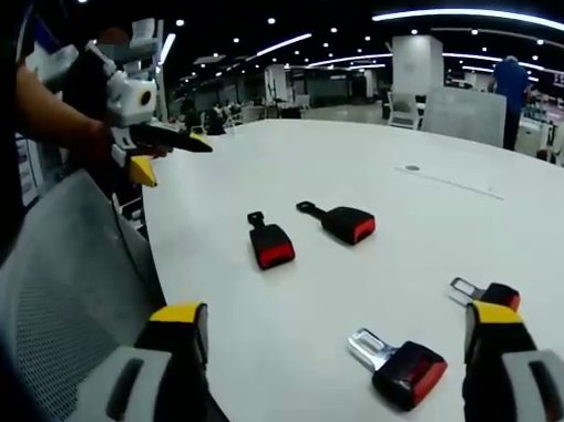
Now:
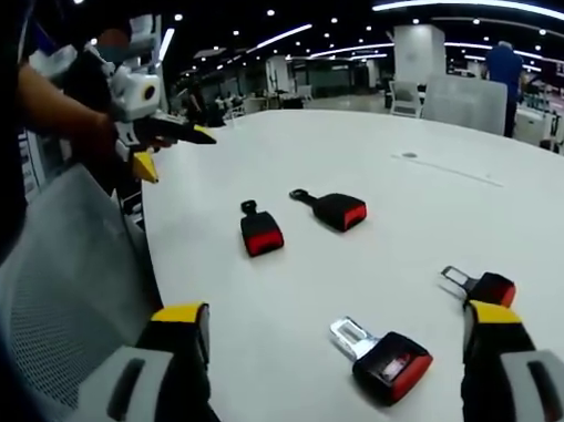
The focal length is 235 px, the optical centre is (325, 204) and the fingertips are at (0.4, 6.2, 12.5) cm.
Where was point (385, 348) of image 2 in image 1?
[403, 357]
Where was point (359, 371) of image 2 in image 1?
[379, 380]
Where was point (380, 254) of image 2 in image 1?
[390, 266]
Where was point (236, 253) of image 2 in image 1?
[246, 265]
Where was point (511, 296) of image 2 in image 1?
[516, 304]
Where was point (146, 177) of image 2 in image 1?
[145, 182]
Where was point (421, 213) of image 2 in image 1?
[427, 225]
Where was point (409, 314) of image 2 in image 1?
[420, 322]
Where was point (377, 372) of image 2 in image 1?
[398, 379]
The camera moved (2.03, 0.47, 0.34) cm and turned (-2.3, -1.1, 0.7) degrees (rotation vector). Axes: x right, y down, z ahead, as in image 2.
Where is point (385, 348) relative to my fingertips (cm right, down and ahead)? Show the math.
Same point in image 1: (403, 357)
Lens distortion: too large to triangulate
Depth by eye ≈ 14.3 cm
Right of the camera ≈ 4.3 cm
Down from the camera ≈ 10.4 cm
From the fingertips = (right, down, depth) - fingertips = (4.3, 10.4, 14.3) - (0.4, 6.2, 12.5) = (3.9, 4.2, 1.8) cm
Between the fingers? no
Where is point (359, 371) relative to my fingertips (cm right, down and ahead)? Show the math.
Same point in image 1: (379, 380)
Lens distortion: too large to triangulate
Depth by eye ≈ 13.3 cm
Right of the camera ≈ 2.4 cm
Down from the camera ≈ 11.7 cm
From the fingertips = (right, down, depth) - fingertips = (2.4, 11.7, 13.3) - (0.4, 6.2, 12.5) = (2.0, 5.5, 0.8) cm
Between the fingers? no
